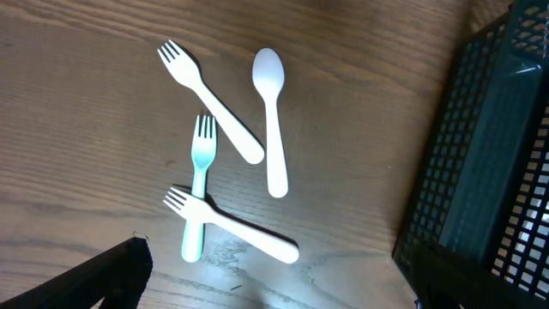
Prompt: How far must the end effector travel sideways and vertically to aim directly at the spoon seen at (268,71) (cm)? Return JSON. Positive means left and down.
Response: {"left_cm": 0.9, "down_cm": -2.1}

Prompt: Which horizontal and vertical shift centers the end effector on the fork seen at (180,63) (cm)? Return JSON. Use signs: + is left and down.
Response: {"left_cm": 10.0, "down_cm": -3.0}

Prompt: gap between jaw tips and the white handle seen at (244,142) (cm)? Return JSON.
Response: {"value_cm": 21.4}

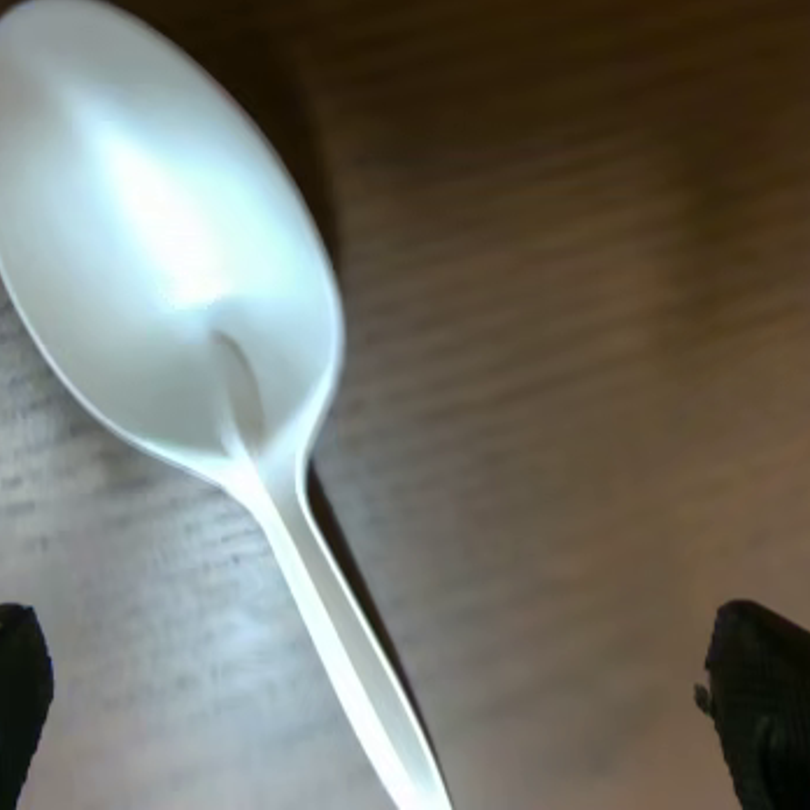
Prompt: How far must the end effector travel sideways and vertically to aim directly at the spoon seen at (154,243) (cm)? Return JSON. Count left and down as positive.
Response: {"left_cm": 2.6, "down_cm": -4.9}

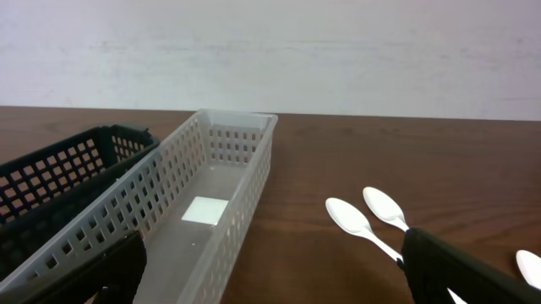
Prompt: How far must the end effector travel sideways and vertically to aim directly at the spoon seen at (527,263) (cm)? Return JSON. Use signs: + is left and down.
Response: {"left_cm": -25.8, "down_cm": 14.4}

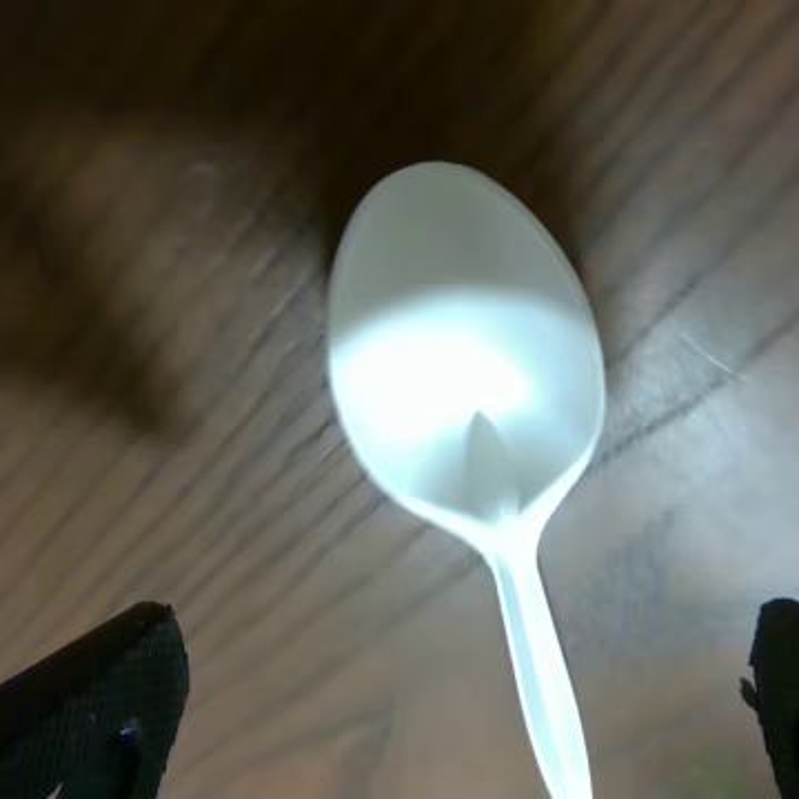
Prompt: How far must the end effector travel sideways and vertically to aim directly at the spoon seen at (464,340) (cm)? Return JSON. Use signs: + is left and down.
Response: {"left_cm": -0.1, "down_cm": -3.7}

